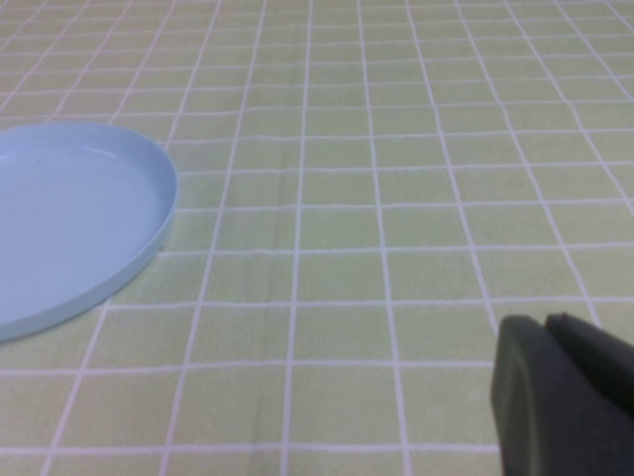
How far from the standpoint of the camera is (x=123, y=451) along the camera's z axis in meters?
0.236

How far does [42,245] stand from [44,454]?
0.413 ft

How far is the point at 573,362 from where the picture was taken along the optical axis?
0.307ft

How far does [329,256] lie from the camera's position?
12.38 inches

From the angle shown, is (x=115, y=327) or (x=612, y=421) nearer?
(x=612, y=421)

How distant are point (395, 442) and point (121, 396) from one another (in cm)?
11.6

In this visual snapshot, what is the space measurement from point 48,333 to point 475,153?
10.59 inches

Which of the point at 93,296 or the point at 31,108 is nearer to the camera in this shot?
the point at 93,296

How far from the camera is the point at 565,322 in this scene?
11.1 centimetres

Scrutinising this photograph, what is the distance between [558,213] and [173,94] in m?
0.276

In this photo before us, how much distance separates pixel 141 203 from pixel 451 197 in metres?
0.181

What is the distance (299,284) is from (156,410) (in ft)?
0.301

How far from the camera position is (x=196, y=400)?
0.829 ft

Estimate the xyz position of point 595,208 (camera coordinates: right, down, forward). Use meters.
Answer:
(0.163, -0.020, 0.341)

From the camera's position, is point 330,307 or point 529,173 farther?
point 529,173

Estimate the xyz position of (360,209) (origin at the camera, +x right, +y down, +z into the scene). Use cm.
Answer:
(3.0, -2.0, 34.2)

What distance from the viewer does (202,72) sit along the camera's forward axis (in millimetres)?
462

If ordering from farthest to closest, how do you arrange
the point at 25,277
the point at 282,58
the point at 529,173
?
the point at 282,58
the point at 529,173
the point at 25,277

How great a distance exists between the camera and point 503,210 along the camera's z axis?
34.1 cm

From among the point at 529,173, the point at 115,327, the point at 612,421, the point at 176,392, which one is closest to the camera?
the point at 612,421

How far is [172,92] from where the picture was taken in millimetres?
441

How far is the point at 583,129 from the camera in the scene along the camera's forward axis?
1.312 feet

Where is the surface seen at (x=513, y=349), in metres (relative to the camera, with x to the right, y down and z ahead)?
(0.037, 0.019, 0.107)
